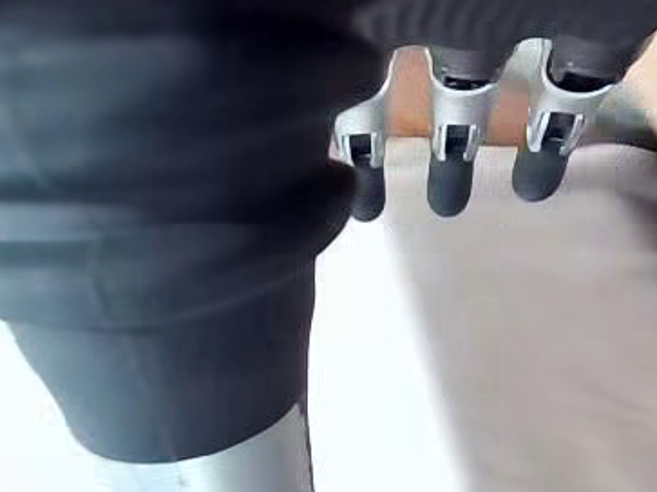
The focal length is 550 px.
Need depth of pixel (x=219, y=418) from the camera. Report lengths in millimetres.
62 mm

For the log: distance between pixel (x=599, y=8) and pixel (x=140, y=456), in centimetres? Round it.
8 cm

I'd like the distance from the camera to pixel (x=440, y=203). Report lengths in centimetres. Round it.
20 cm

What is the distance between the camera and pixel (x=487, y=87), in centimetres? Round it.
16 cm

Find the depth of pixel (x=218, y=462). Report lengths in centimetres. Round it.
6 cm

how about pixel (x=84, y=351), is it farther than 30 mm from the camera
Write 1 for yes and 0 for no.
1

